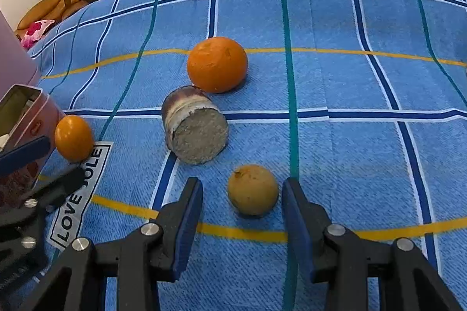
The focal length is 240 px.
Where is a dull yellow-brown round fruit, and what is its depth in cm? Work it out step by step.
Pixel: (252, 190)
Edges: (226, 190), (279, 190)
Size in the image = 279 - 226 = 53 px
Real size: about 2.6 cm
Distance = focal length * real size / size in the image = 240 * 2.6 / 53 = 11.8 cm
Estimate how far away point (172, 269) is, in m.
0.063
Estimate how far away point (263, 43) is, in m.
0.216
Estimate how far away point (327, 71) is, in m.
0.180
